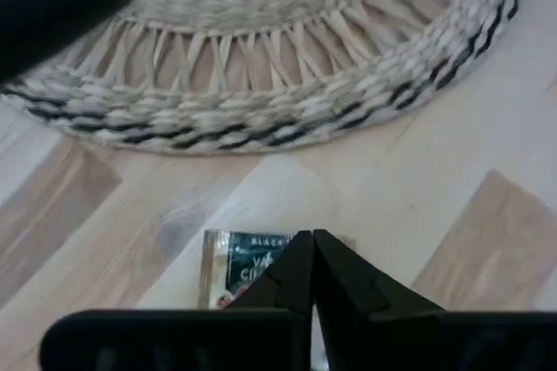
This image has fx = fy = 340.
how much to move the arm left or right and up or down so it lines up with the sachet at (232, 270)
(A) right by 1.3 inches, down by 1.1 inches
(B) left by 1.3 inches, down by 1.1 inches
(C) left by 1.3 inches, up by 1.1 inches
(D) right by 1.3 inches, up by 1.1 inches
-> B
